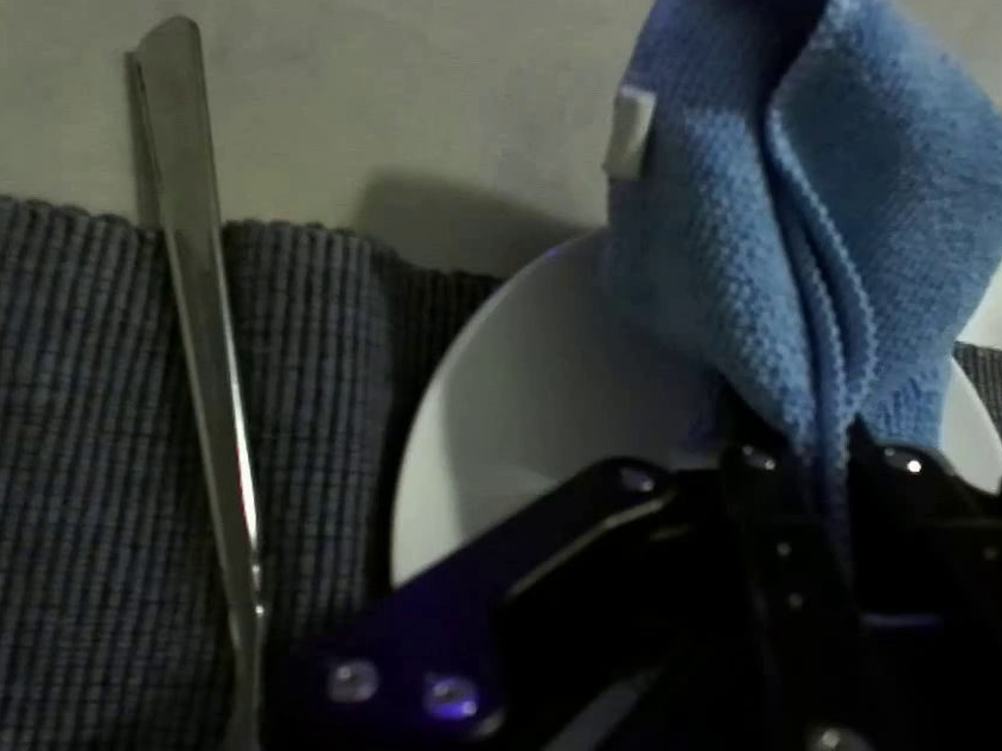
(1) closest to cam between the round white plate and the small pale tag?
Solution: The small pale tag.
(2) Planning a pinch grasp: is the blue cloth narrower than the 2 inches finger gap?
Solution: No.
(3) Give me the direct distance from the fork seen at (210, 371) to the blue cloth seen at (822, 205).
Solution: About 4.3 inches.
